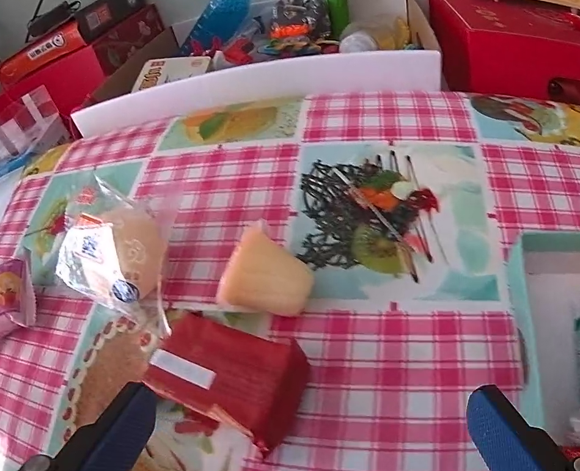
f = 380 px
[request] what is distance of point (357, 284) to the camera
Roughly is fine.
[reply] Maybe 19 centimetres.
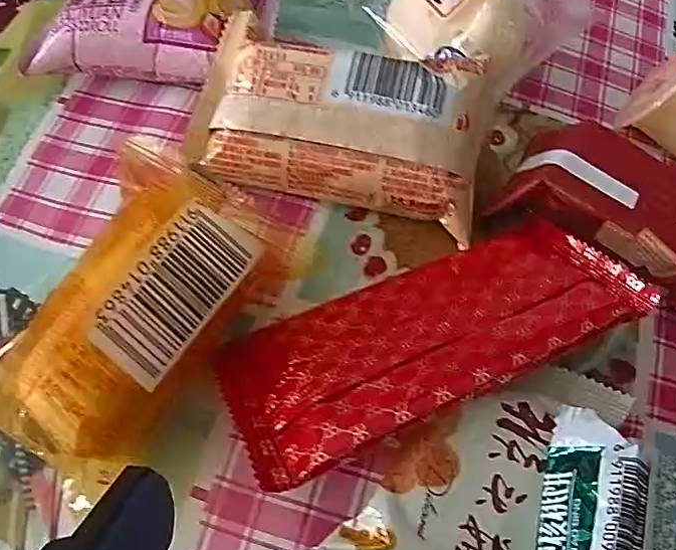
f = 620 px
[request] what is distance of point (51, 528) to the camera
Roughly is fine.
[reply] Maybe 16 centimetres.
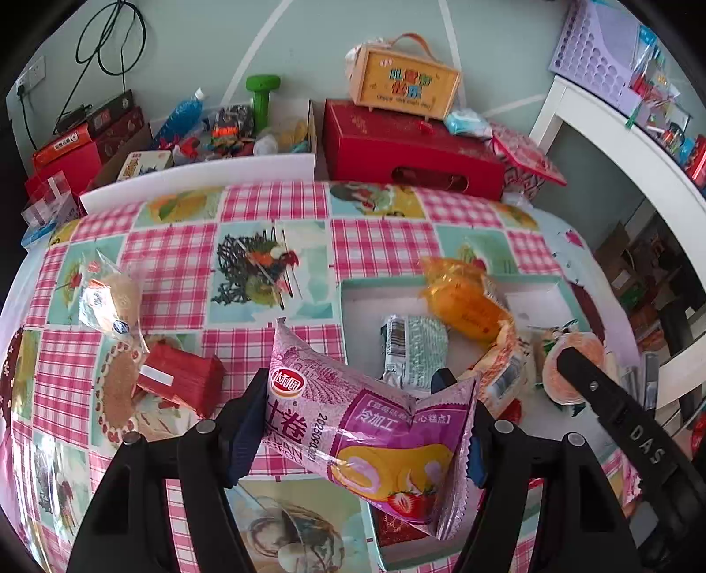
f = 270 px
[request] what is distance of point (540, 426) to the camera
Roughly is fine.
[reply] Maybe 20 centimetres.
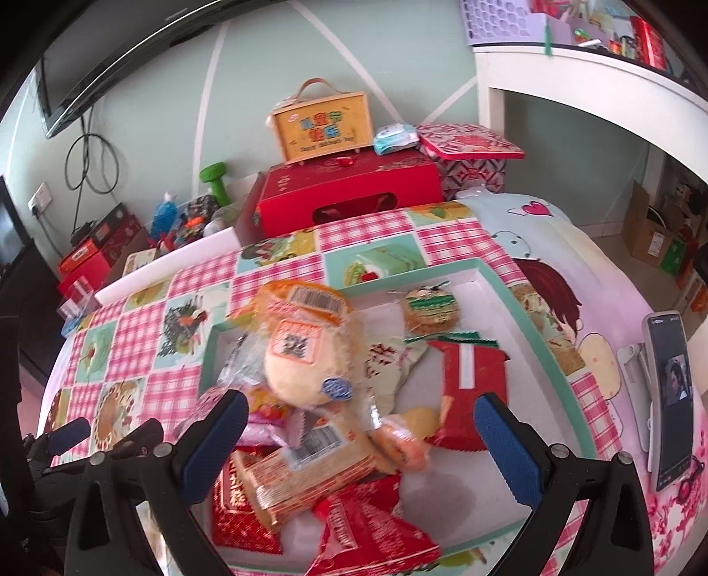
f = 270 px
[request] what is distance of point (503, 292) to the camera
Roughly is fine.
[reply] Maybe 23 centimetres.
